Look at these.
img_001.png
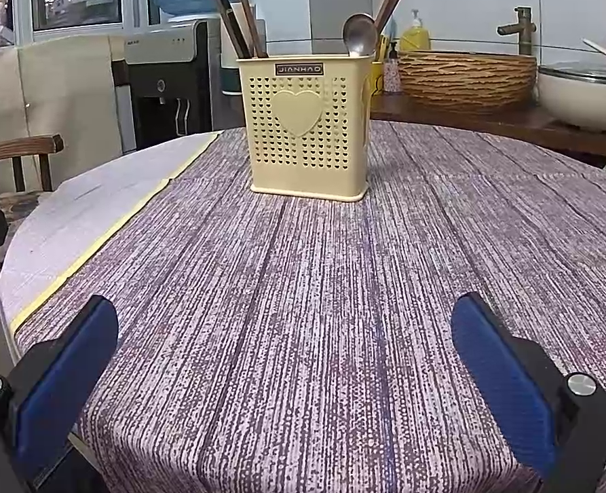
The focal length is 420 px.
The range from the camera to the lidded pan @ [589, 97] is 66.2cm.
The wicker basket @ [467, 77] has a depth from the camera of 83.3cm.
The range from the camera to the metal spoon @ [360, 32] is 40.2cm.
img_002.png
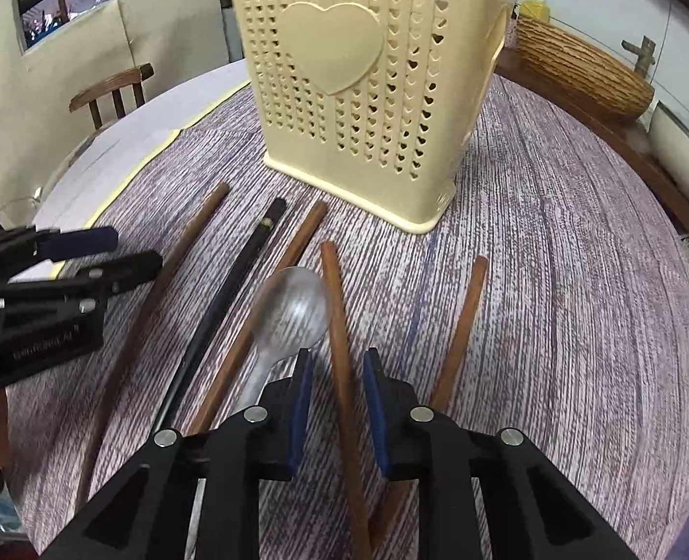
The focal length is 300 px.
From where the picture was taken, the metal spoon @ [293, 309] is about 13.4cm away.
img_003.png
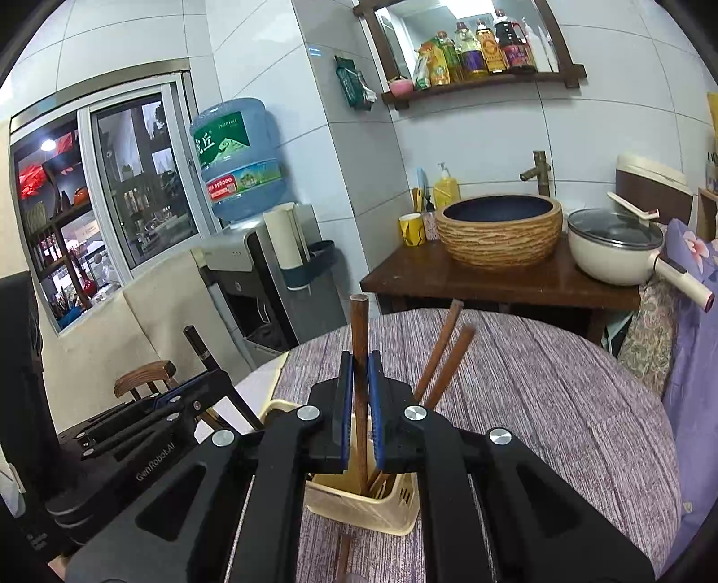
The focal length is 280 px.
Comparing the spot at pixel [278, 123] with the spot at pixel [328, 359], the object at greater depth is the spot at pixel [278, 123].
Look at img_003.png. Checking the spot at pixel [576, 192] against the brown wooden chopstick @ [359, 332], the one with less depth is the brown wooden chopstick @ [359, 332].
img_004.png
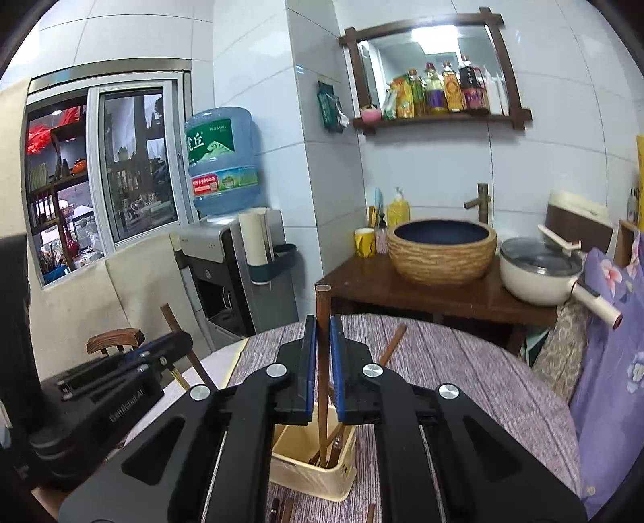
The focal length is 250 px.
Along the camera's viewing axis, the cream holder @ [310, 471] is 15.7cm out.
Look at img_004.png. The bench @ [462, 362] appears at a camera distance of 40.1cm.
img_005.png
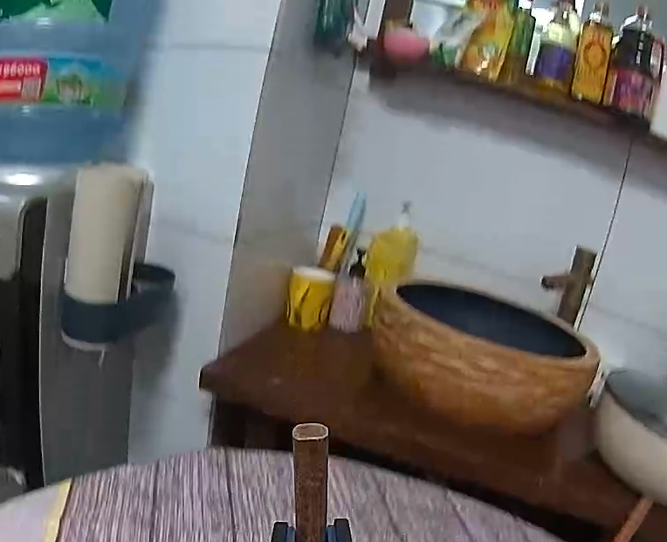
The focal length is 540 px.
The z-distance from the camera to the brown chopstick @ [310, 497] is 10.2cm.
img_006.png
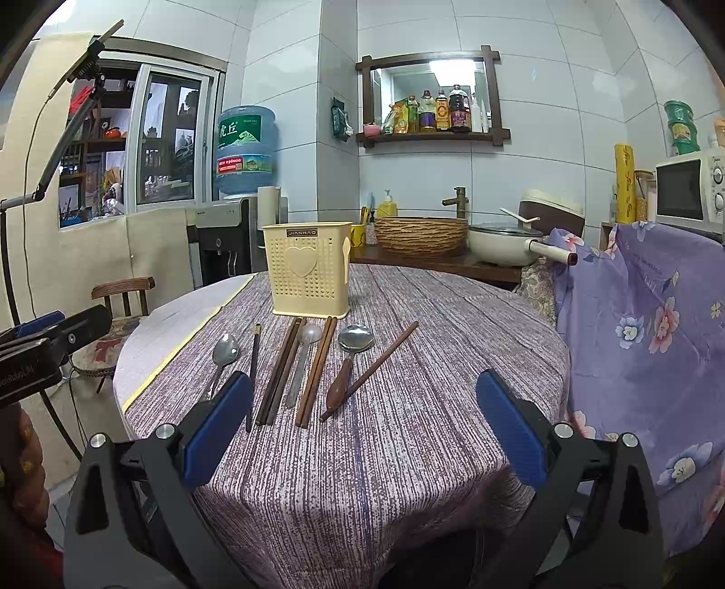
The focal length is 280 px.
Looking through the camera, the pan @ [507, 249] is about 79.3cm away.
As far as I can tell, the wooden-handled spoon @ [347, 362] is 30.6cm from the camera.
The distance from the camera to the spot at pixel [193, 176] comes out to 105.1cm.
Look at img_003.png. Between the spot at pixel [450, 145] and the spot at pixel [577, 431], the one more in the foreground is the spot at pixel [577, 431].
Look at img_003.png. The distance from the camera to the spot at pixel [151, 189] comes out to 77.4cm.
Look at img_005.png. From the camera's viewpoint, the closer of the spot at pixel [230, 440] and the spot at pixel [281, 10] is the spot at pixel [281, 10].
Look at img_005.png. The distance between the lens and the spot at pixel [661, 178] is 94.8cm.
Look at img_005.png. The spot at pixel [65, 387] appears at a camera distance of 70.2cm.
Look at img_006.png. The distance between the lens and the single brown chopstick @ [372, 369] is 30.7cm.
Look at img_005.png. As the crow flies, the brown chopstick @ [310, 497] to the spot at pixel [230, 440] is 81.1cm.
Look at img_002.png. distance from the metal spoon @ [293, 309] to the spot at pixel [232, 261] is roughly 5.0cm
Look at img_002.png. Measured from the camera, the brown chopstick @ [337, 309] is 13.9cm away.
